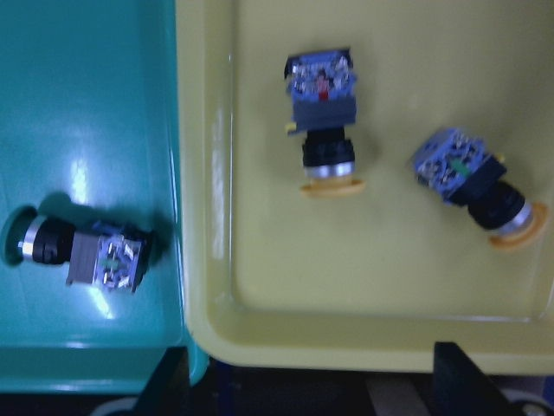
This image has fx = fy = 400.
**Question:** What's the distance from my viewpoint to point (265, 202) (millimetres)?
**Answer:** about 250 mm

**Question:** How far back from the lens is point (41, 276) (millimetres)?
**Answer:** about 265 mm

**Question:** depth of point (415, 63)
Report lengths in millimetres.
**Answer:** about 229 mm

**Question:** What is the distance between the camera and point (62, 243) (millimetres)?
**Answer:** about 230 mm

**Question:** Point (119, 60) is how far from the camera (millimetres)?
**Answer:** about 229 mm

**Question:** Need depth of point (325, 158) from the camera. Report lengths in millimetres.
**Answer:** about 214 mm

